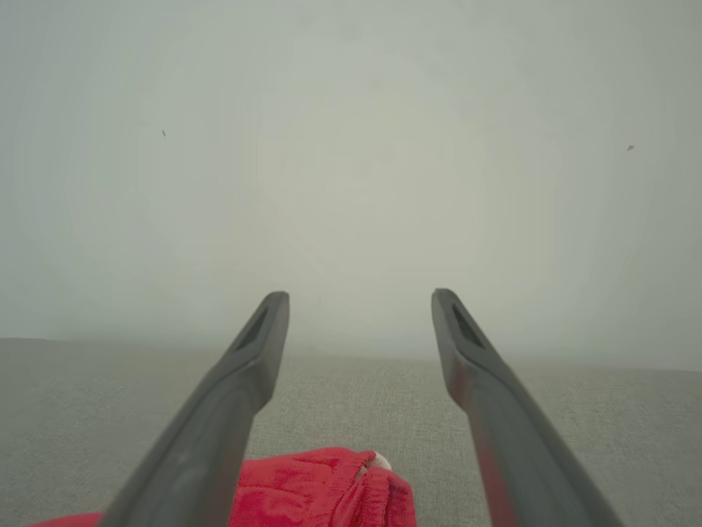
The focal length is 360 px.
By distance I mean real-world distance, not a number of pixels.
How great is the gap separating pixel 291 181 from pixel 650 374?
1.582 ft

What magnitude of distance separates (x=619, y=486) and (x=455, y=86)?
41.9 cm

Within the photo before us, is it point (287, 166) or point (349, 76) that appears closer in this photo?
point (349, 76)

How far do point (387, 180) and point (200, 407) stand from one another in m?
0.43

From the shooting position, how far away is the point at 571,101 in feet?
1.30

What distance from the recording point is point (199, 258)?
57.9cm

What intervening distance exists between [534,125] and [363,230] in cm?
24.3

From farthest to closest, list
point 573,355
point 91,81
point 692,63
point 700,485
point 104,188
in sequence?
1. point 104,188
2. point 91,81
3. point 573,355
4. point 692,63
5. point 700,485

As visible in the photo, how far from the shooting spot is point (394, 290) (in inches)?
20.33

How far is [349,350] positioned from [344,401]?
0.741 feet

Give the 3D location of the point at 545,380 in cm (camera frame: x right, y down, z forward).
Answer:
(19.9, 11.9, 34.2)

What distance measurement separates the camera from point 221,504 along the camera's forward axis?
0.207 ft

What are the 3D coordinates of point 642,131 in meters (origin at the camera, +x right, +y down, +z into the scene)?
(0.330, -0.151, 0.385)

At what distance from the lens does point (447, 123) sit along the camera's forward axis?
0.43 m

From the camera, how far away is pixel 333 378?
38.1 centimetres

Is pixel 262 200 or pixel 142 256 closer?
pixel 262 200

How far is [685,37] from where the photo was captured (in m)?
0.35

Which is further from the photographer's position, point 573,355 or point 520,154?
point 573,355

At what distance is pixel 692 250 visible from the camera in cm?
40.5

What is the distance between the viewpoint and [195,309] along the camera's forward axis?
2.012 ft

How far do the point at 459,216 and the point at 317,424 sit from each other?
30.9 centimetres

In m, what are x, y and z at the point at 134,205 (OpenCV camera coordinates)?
(-0.335, -0.089, 0.578)

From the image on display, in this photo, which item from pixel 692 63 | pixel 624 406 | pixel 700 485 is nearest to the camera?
pixel 700 485
